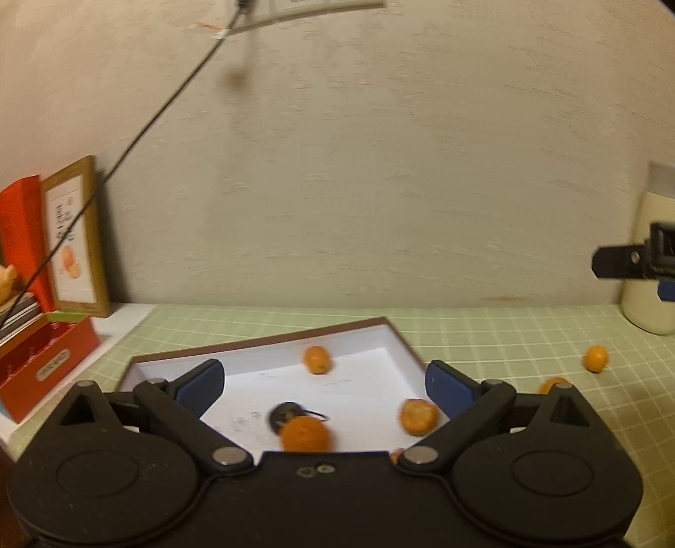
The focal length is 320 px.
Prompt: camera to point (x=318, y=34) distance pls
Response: approximately 39.6 centimetres

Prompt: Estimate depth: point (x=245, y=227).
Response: approximately 52.8 centimetres

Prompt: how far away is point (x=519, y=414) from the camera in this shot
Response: approximately 8.1 centimetres

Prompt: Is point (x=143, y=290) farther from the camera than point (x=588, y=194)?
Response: yes

